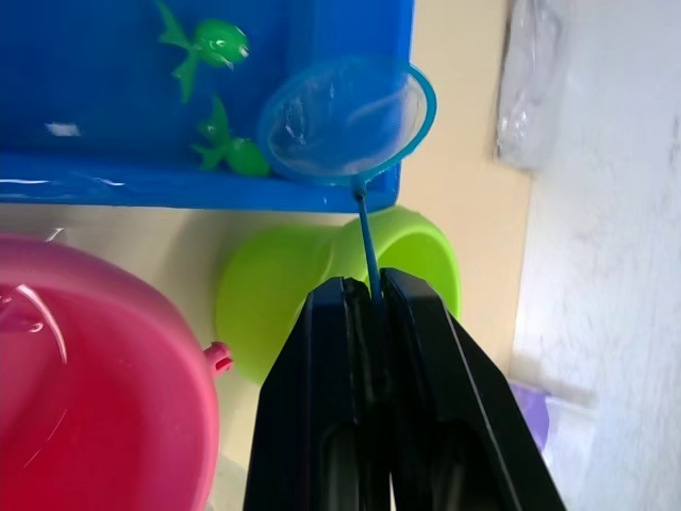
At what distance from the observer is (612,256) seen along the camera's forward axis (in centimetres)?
60.5

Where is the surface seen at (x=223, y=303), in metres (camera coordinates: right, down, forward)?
(-0.062, 0.026, 0.218)

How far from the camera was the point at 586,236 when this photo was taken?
62.1cm

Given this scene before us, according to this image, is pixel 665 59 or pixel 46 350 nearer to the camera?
pixel 46 350

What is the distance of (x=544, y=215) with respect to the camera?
65.2cm

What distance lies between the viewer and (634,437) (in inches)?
24.27

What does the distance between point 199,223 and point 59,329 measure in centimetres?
7.6

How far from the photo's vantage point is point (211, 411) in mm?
131

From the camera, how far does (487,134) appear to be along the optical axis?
1.535 feet

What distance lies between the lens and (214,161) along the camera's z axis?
200 mm

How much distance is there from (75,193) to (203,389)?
6.7 centimetres

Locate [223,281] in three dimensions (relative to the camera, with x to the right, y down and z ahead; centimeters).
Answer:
(-6.3, 1.5, 22.1)

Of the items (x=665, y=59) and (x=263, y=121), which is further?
(x=665, y=59)

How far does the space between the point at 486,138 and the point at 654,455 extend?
1.744 feet

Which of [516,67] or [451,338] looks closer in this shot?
[451,338]

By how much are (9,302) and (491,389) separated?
0.159 metres

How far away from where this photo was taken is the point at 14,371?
0.497ft

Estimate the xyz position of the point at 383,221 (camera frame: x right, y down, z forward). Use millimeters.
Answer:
(19, -14, 195)

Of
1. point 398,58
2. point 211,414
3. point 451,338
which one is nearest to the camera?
point 451,338

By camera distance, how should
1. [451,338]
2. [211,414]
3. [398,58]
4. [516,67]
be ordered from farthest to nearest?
[516,67], [398,58], [211,414], [451,338]

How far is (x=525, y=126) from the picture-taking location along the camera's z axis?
1.680 feet

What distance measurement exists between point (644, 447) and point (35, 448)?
75.2cm

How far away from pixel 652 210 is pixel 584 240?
92 mm
